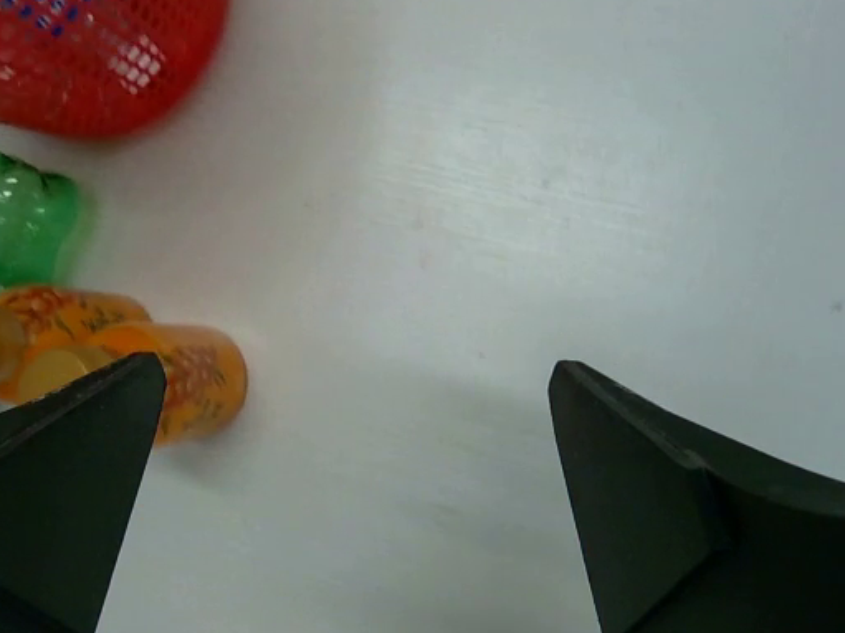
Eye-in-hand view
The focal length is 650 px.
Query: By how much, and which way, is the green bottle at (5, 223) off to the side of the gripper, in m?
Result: 0.21 m left
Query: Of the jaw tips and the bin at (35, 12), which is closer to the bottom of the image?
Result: The jaw tips
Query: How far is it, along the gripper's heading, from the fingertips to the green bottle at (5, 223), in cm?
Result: 18 cm
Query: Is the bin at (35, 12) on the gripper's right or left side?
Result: Left
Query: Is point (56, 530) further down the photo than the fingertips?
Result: Yes
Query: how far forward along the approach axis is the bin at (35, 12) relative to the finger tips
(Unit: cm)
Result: 18 cm
